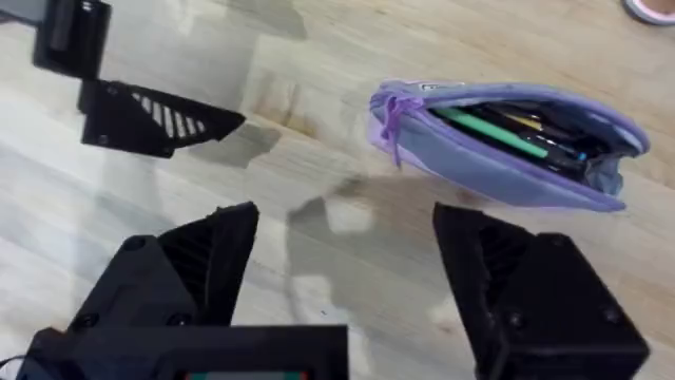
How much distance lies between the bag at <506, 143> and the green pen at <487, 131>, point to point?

Roughly 0.021 m in a straight line.

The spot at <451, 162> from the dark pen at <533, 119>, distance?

Roughly 0.098 m.

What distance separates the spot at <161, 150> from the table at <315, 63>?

approx 0.198 m

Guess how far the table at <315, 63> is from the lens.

Depth: 0.397 m.

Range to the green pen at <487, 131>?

Its depth is about 0.343 m.

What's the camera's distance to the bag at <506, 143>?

The bag at <506, 143> sits about 0.345 m away.

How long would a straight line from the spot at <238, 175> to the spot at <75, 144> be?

Estimated: 0.182 m.

